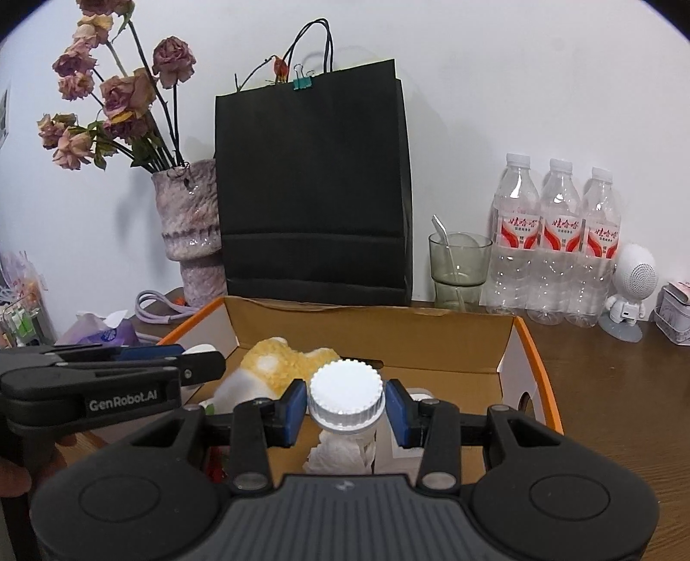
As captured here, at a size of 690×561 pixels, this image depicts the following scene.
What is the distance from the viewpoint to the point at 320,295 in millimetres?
409

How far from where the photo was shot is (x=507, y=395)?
0.864ft

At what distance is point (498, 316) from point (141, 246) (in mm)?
754

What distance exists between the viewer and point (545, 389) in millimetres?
183

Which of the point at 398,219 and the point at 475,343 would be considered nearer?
the point at 475,343

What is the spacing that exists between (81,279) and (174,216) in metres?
0.77

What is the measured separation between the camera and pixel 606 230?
305 millimetres

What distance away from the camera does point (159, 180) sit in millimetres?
394

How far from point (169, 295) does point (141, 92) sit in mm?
412

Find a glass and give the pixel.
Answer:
(459, 268)

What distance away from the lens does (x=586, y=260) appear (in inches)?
13.23

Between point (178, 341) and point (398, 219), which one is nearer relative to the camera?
point (178, 341)

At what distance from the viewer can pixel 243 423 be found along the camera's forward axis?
0.267 feet

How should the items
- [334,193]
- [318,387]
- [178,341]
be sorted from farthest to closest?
[334,193] → [178,341] → [318,387]

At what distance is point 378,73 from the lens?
26.7cm

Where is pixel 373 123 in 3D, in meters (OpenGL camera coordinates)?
(0.029, 0.198, -0.297)

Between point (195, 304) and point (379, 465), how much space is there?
44.3cm

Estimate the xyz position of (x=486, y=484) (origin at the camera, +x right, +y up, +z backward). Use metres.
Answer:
(0.027, -0.034, -0.052)
